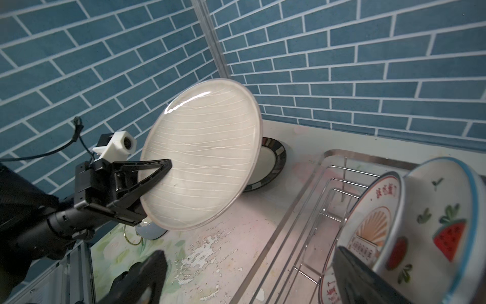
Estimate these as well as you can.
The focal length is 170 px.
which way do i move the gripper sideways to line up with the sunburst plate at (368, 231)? right
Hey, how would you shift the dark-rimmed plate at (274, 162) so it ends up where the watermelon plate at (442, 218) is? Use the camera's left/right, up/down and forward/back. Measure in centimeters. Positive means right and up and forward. (9.8, -4.0, -34.7)
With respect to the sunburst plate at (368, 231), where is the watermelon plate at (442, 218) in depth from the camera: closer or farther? closer
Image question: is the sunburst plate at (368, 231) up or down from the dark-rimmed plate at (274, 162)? down
